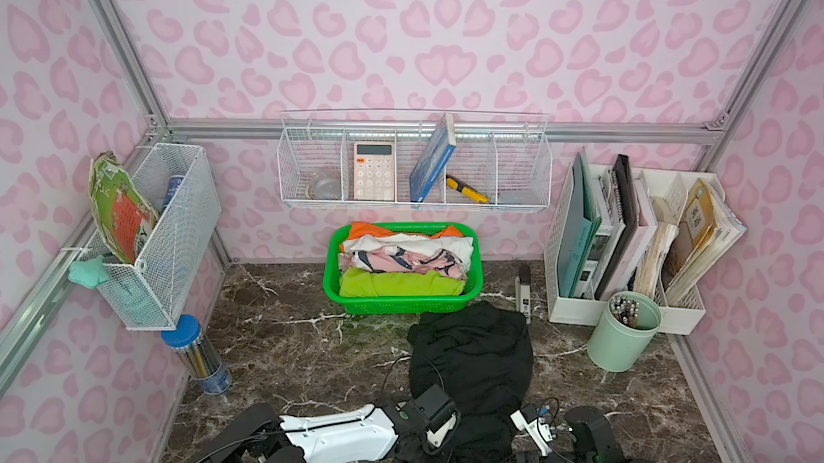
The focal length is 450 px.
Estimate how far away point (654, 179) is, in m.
1.043
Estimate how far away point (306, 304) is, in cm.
114.6
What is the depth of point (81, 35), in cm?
75.4
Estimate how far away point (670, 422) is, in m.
0.932
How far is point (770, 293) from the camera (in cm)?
89.2
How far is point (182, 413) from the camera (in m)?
0.954
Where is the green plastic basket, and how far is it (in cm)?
(333, 236), 117.7 cm
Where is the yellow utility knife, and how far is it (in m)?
(469, 193), 0.998 m
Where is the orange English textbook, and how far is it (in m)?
(701, 202), 1.027 m
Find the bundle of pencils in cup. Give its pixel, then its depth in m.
(626, 310), 0.905 m
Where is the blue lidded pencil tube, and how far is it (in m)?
(200, 357), 0.885 m
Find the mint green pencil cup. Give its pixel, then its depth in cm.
(614, 346), 95.8 cm
